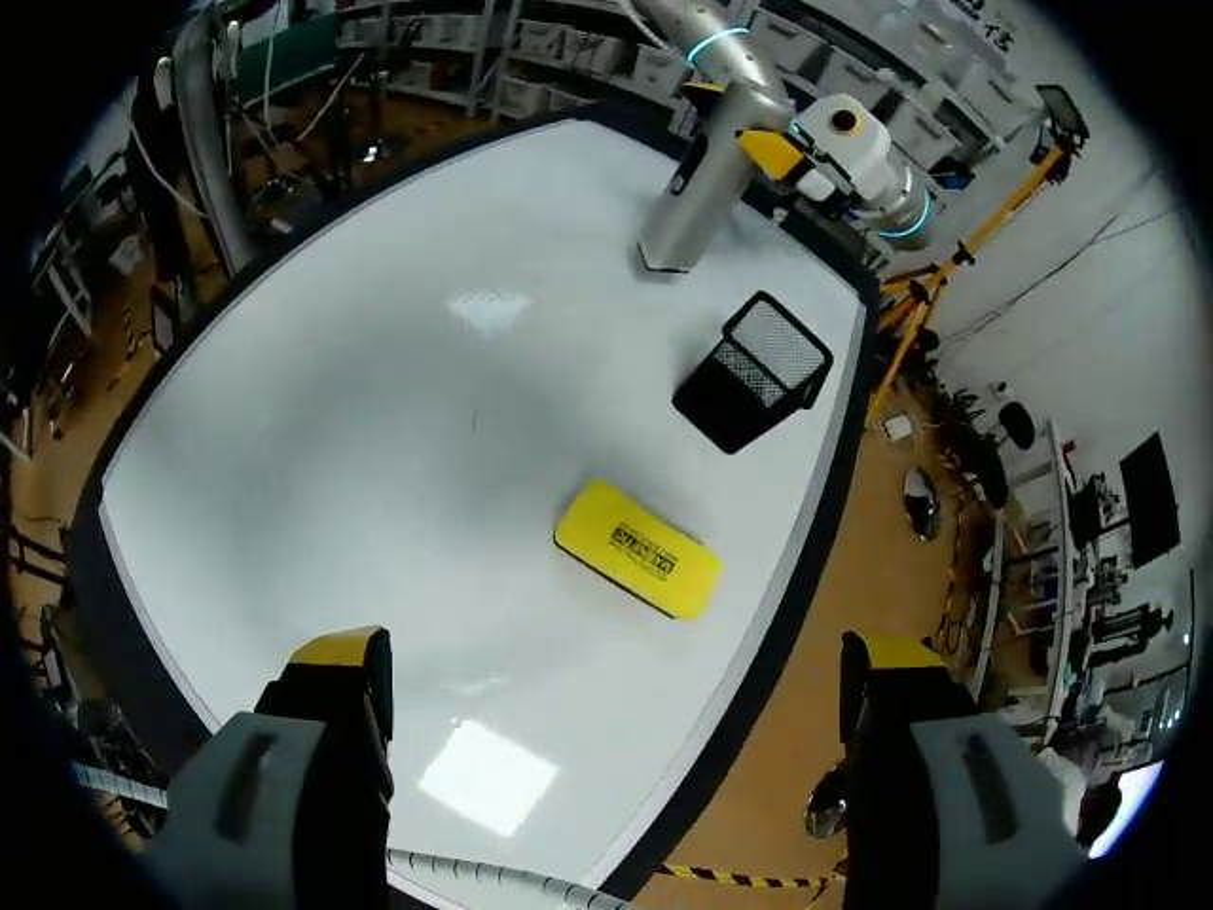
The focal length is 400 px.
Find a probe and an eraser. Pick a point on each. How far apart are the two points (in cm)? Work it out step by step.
Probe: pixel (683, 198), depth ≈ 25.0 cm
Eraser: pixel (637, 546), depth ≈ 25.3 cm
Gap across the image ≈ 25.5 cm
Depth gap = 25.3 − 25.0 = 0.3 cm
Total distance = √(gap across the image² + depth gap²) = √(25.5² + 0.3²) = 25.5 cm
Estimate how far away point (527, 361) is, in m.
0.31
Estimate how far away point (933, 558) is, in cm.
144.7
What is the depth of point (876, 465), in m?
1.52
